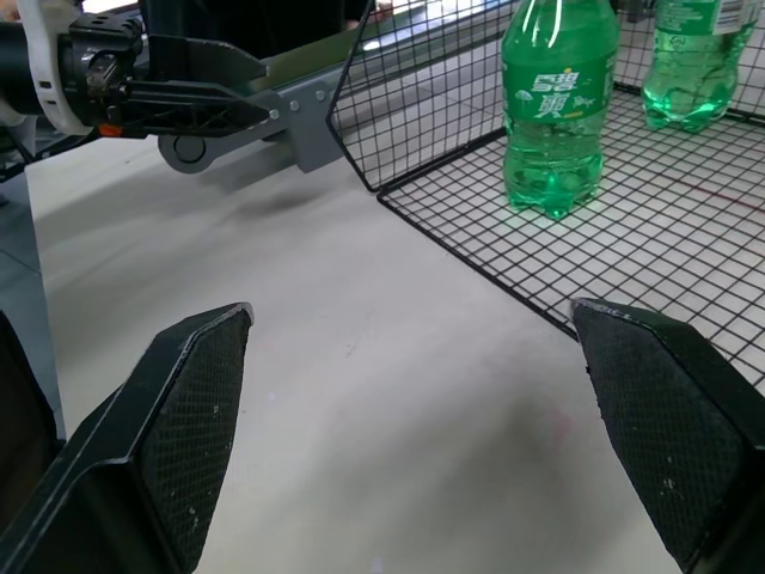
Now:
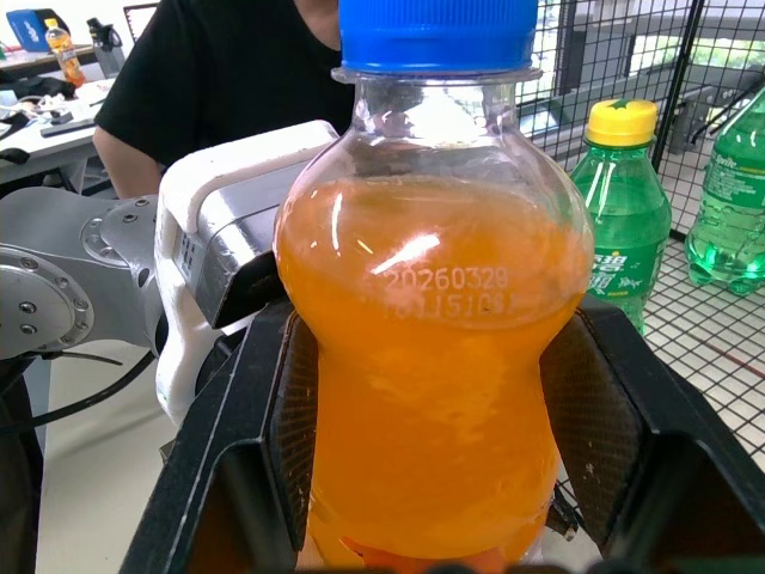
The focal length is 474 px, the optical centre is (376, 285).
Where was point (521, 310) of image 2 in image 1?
out of view
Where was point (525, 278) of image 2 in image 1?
out of view
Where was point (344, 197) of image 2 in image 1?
out of view
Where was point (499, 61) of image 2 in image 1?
out of view
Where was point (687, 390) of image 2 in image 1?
on the gripper
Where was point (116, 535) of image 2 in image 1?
hidden
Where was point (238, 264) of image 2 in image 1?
out of view
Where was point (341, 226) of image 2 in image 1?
out of view
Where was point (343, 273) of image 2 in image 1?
out of view
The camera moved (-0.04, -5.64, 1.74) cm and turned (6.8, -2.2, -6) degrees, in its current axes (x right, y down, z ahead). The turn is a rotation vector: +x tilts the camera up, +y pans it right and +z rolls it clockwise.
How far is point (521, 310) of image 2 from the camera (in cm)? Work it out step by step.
In image 1: out of view, so can't triangulate
Estimated depth ~ 6.9 cm
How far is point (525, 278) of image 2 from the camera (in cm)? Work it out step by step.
In image 1: out of view, so can't triangulate
Estimated depth ~ 6.9 cm
